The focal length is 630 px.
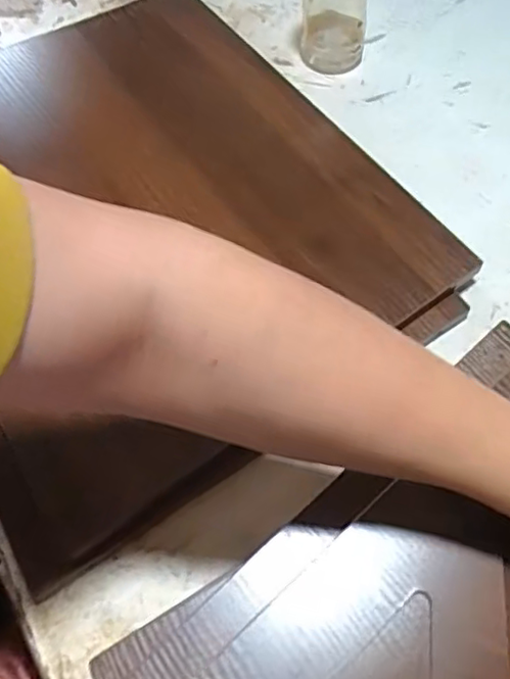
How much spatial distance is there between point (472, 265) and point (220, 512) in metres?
0.249

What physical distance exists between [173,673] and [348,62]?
52.1 cm

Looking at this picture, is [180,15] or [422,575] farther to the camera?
[180,15]

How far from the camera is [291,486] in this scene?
0.408m

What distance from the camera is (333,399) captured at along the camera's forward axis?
0.791 ft

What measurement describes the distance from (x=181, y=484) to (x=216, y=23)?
1.503 feet

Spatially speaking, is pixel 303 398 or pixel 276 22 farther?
pixel 276 22

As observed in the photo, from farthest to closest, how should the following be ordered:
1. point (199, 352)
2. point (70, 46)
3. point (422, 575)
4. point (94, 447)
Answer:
point (70, 46)
point (94, 447)
point (422, 575)
point (199, 352)

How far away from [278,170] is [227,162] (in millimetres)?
43

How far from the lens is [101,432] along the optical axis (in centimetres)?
40.1

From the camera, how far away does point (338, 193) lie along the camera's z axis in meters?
0.493

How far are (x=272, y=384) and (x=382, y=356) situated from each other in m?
0.048

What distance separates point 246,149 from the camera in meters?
0.514

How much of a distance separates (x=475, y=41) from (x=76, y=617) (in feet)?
2.016

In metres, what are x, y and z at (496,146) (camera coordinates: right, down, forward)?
(0.225, -0.180, 0.548)

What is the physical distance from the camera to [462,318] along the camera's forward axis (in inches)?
17.97

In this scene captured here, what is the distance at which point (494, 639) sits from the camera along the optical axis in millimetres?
297

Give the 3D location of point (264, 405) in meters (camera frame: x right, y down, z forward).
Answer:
(0.004, 0.024, 0.240)

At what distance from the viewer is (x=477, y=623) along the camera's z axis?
30.0 centimetres

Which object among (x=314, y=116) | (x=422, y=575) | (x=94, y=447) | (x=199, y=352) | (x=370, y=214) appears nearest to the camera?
(x=199, y=352)

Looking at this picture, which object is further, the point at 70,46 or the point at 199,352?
the point at 70,46

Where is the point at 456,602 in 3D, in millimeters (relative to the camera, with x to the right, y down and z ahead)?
(96, 123, 303)

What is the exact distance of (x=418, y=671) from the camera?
0.296 meters
